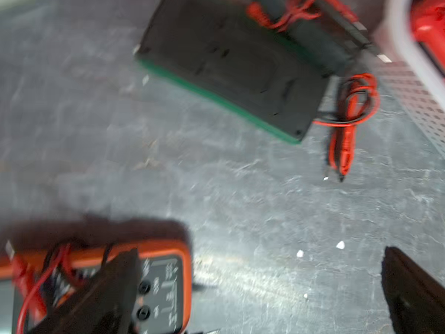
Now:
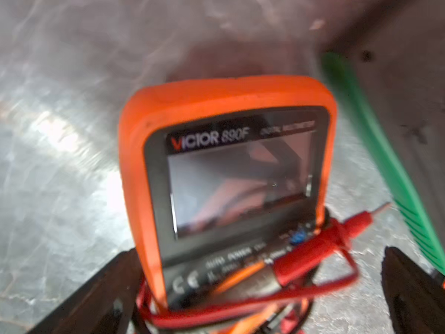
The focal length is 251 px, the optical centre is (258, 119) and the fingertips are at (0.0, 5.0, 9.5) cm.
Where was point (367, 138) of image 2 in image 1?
[182, 86]
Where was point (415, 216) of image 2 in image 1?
[246, 115]
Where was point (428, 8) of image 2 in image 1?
[167, 12]
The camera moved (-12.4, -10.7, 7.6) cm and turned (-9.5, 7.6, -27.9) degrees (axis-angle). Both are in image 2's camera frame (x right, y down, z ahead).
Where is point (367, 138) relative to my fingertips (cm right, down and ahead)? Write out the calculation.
In image 1: (182, 86)
Lens distortion: small
Without the rotation = (182, 86) rotated by (9.5, -7.6, 27.9) degrees = (178, -3)
Shift in x = 178 - 367 = -189 px
Pixels from centre = 178 - 258 = -80 px
Depth = (focal length * move right - pixels from centre * move ahead) / shift = (251 * (-12.4) - (-80) * 7.6) / (-189) = (-3112.4 - (-608)) / (-189) = -2504.4 / (-189) = 13.3 cm
Right of the camera = (x - centre x) * depth / focal length = (367 - 258) * 13.3 / 251 = 5.8 cm
Down from the camera = (y - centre y) * depth / focal length = (138 - 119) * 13.3 / 251 = 1.0 cm
From the fingertips = (right, down, depth) - fingertips = (5.8, 1.0, 13.3) - (0.0, 5.0, 9.5) = (5.8, -4.0, 3.8) cm
Between the fingers? no
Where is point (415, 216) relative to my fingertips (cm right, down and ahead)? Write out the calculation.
In image 1: (246, 115)
Lens distortion: small
Without the rotation = (246, 115) rotated by (9.5, -7.6, 27.9) degrees = (227, 61)
Shift in x = 227 - 415 = -188 px
Pixels from centre = 227 - 258 = -31 px
Depth = (focal length * move right - pixels from centre * move ahead) / shift = (251 * (-12.4) - (-31) * 7.6) / (-188) = (-3112.4 - (-235.6)) / (-188) = -2876.8 / (-188) = 15.3 cm
Right of the camera ~ 9.6 cm
Down from the camera ~ 5.6 cm
From the fingertips = (right, down, depth) - fingertips = (9.6, 5.6, 15.3) - (0.0, 5.0, 9.5) = (9.6, 0.6, 5.8) cm
Between the fingers? no
